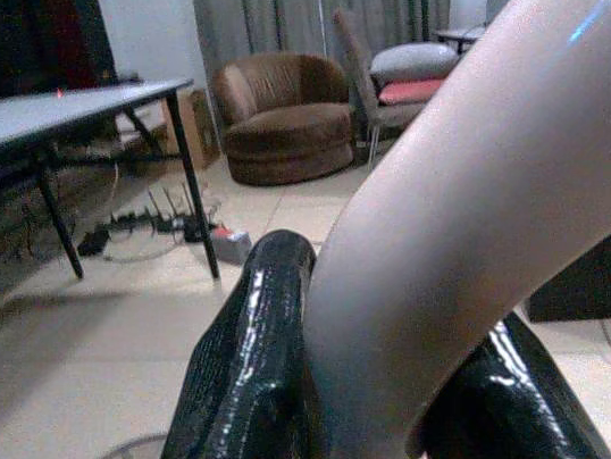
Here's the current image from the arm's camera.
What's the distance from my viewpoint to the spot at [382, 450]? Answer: Approximately 6.8 cm.
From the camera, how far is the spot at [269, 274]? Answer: 7.4 cm from the camera.
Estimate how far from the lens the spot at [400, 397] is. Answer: It's 6.2 cm away.
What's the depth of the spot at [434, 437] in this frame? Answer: About 6.8 cm from the camera.
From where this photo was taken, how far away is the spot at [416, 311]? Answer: Its depth is about 5.7 cm.
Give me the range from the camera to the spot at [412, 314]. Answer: About 5.7 cm.
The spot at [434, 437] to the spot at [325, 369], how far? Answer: Somewhere around 2.0 cm.
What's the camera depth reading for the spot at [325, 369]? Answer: It's 6.4 cm away.
